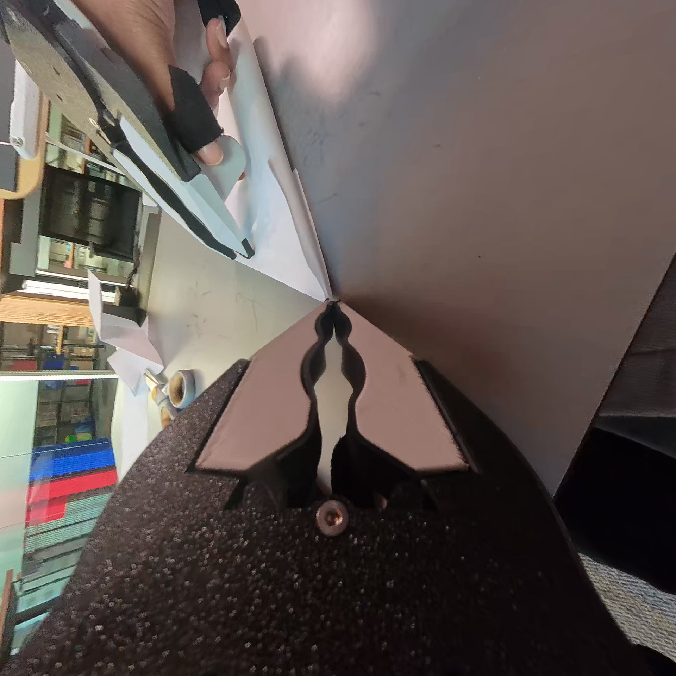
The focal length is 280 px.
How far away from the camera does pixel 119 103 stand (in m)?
0.146

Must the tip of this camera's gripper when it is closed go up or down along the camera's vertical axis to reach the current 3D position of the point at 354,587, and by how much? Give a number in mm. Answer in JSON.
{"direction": "down", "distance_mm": 53}

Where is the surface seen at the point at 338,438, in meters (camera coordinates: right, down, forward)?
(0.000, 0.053, 0.149)

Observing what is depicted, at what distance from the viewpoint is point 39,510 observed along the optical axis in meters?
3.671

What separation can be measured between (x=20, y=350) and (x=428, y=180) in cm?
520.2

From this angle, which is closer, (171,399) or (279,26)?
(279,26)

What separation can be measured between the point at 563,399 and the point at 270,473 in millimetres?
86

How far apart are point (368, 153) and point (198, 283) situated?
248 millimetres

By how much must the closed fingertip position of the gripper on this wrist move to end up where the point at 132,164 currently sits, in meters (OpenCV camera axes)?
(-0.144, -0.107, 0.046)

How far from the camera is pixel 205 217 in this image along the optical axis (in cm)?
19.6

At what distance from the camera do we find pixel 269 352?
0.329 feet

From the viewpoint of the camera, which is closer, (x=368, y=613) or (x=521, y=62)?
(x=368, y=613)

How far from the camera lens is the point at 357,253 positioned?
0.485 ft

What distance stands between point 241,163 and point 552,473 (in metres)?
0.248

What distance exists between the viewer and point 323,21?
0.181m

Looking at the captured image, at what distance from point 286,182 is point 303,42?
0.330 feet

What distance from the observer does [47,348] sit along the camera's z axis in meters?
3.885

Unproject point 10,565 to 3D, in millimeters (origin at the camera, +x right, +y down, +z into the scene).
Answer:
(-3991, 2777, 3455)

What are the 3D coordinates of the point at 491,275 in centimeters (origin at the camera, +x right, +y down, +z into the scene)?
(5.4, -2.2, 10.1)

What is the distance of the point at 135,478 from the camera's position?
6.2 cm

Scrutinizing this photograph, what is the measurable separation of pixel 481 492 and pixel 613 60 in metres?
0.123

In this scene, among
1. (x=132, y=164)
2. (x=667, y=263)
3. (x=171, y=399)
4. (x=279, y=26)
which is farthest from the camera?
(x=171, y=399)

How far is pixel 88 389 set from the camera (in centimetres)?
439.7

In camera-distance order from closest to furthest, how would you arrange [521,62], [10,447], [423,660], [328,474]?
[423,660] → [521,62] → [328,474] → [10,447]

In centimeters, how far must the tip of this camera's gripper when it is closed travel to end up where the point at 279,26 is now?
24.5

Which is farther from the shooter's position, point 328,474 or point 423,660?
point 328,474

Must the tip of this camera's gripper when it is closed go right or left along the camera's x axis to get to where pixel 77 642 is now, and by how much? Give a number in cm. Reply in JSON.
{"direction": "left", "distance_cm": 3.6}
